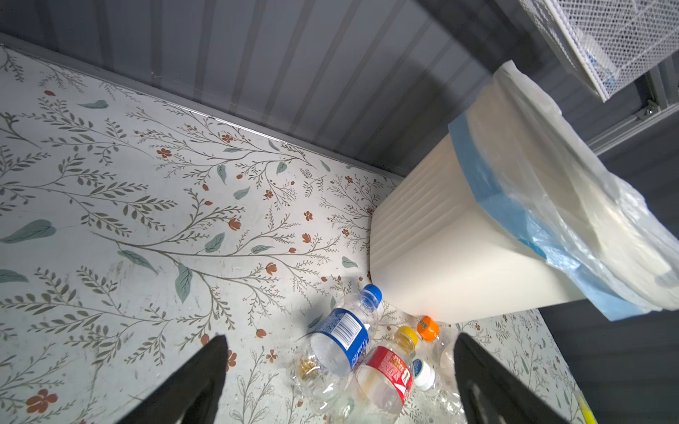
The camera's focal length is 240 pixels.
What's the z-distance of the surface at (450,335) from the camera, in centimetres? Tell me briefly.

From where the picture was taken, the surface at (450,335) is about 43.5 centimetres away.

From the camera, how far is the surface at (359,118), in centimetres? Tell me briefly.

The depth of the surface at (359,118) is 49.0 centimetres.

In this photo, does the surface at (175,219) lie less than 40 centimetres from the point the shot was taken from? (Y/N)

Y.

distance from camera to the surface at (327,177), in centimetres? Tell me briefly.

Measured from the camera, the surface at (327,177) is 46.5 centimetres away.

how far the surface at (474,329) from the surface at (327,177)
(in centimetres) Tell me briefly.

The real-world distance between the surface at (474,329) and the surface at (327,177) is approximately 41.1 centimetres.

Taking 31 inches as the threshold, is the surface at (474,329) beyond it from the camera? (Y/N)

N.

